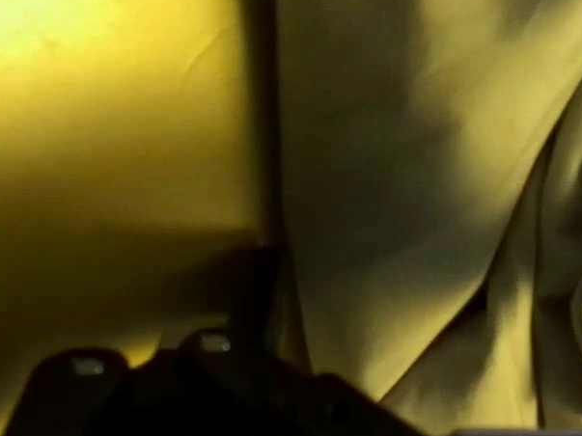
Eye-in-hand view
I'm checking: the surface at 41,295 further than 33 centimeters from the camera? no
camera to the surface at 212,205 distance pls 14.7 centimeters
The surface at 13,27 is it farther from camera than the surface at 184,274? no
